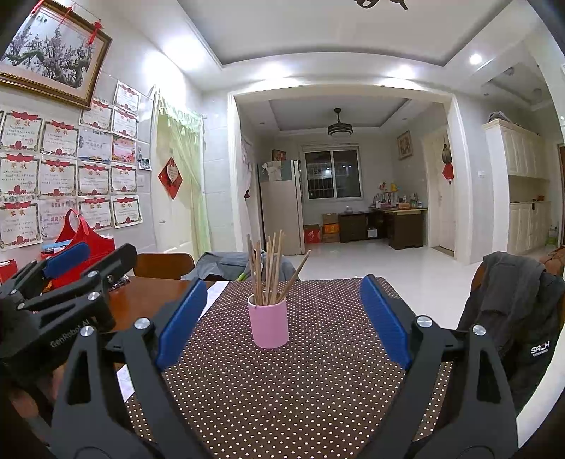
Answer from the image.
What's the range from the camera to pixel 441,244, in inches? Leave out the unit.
116

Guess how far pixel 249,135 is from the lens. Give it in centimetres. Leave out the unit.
332

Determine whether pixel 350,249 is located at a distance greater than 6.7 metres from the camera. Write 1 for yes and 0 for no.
0

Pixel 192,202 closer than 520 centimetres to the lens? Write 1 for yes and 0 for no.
1

